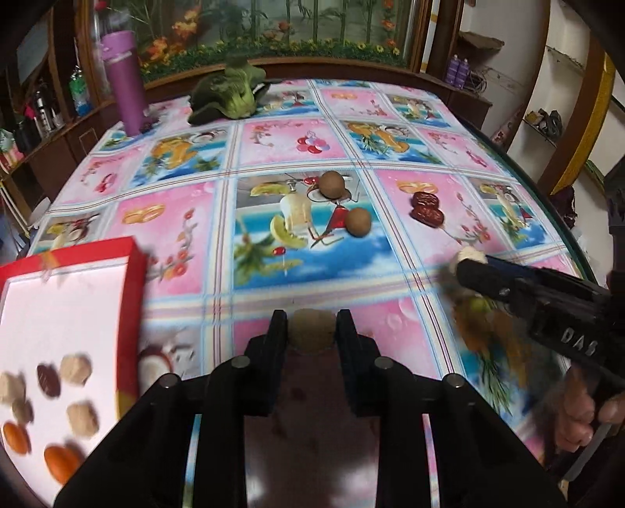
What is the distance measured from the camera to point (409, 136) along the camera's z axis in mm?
312

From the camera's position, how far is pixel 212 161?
0.238 meters

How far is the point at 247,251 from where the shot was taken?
169mm

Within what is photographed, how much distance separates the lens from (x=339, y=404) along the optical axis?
11.2 centimetres

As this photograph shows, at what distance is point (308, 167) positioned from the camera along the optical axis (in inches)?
9.19

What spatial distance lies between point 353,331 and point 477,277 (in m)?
0.076

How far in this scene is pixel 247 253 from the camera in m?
0.169

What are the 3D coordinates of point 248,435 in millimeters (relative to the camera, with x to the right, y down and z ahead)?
(-32, 94, 98)

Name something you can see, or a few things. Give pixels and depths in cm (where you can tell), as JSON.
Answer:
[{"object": "purple bottle", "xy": [125, 82]}, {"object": "green leafy vegetable", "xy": [229, 94], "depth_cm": 26.8}, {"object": "round brown fruit", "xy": [313, 334], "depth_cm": 10.8}, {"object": "red tray", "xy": [135, 297], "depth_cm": 12.9}]

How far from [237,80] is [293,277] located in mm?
299

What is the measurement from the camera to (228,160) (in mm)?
239

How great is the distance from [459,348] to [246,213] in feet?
0.628

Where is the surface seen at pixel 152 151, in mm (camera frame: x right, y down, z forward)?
(-221, -150, 261)

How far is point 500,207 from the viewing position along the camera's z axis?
0.230 meters

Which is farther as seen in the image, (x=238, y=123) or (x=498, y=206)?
(x=238, y=123)

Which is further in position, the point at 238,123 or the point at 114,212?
the point at 238,123

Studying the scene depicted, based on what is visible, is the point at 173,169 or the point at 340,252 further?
the point at 173,169

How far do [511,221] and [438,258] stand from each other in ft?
0.512
